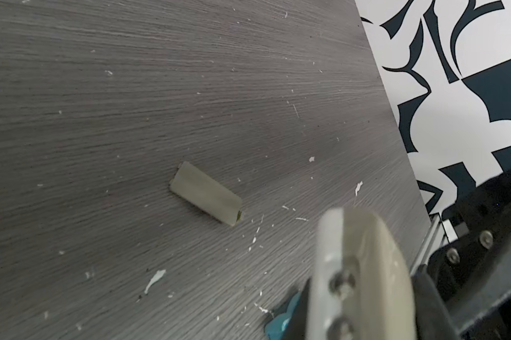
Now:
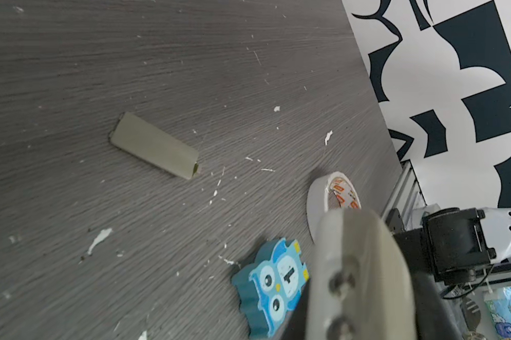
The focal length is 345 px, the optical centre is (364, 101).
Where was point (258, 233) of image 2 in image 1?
[291, 282]
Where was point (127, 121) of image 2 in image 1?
[184, 169]
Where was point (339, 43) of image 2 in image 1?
[370, 96]
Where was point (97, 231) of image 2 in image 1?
[154, 272]
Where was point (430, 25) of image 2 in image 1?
[459, 79]
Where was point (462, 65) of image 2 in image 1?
[492, 118]
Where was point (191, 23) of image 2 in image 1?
[241, 80]
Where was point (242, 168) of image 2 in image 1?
[279, 216]
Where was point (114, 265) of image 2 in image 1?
[165, 305]
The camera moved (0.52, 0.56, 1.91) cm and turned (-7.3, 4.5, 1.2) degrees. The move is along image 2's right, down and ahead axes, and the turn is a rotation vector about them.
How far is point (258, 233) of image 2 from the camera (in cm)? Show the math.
Same point in image 1: (291, 282)
Lens distortion: small, but non-square pixels can throw off triangulation
Estimated depth ≈ 30.2 cm
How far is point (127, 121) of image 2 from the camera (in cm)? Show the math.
Same point in image 1: (184, 169)
Lens distortion: small
Corrected for the turn = (184, 169) rotated by (7.3, -4.5, -1.2) degrees = (153, 130)
Disparity in x = 153 - 127 = 26 px
Pixels from centre = 153 - 364 = -211 px
Depth = (focal length × move right - pixels from centre × move ahead) / disparity = (345 × 0.52 - (-211) × 1.91) / 26 = (179.4 - (-403.01)) / 26 = 582.41 / 26 = 22.4 cm
